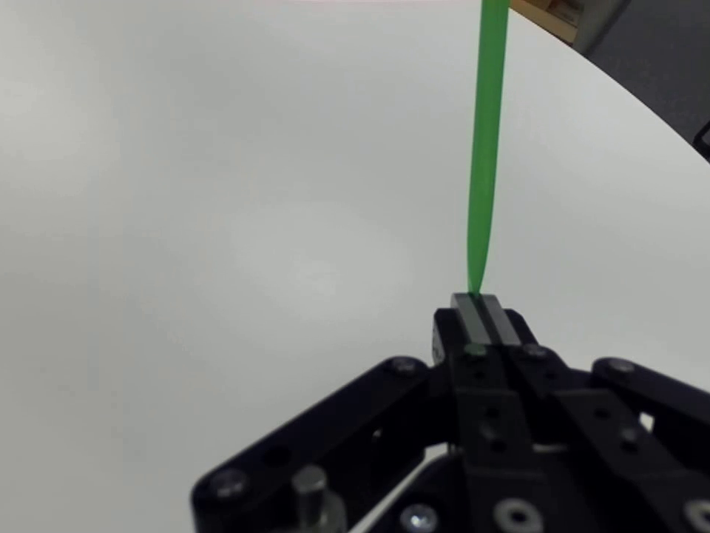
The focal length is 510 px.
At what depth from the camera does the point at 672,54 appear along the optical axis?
3173 mm

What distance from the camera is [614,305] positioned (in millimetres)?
415

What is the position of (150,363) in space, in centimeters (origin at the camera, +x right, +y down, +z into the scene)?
(-10.9, 5.2, 27.5)

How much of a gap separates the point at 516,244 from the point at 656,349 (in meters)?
0.139

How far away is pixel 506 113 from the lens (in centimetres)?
54.6

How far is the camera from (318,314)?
0.324 meters

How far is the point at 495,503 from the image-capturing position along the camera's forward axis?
0.073 metres

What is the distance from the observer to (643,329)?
1.340 ft

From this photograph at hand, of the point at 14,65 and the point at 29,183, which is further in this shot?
the point at 14,65

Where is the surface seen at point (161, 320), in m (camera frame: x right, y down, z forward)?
(-0.109, 0.030, 0.291)

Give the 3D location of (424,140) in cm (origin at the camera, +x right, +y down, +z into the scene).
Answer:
(6.6, -11.8, 47.1)

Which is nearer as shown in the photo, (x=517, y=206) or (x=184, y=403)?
(x=184, y=403)

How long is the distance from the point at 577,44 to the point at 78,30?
208.7cm

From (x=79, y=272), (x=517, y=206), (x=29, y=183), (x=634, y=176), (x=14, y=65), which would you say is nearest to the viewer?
(x=79, y=272)

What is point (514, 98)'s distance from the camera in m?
0.573

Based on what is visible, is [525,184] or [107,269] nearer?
[107,269]

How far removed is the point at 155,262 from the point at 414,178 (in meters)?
0.222

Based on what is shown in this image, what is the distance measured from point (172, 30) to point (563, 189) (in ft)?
1.283

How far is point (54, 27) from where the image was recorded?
0.406 metres

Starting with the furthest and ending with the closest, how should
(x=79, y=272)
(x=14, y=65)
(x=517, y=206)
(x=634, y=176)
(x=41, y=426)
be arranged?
(x=634, y=176)
(x=517, y=206)
(x=14, y=65)
(x=79, y=272)
(x=41, y=426)

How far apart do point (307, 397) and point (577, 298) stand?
245 millimetres

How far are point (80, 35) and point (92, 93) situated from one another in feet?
0.232

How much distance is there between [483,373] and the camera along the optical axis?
0.116 m
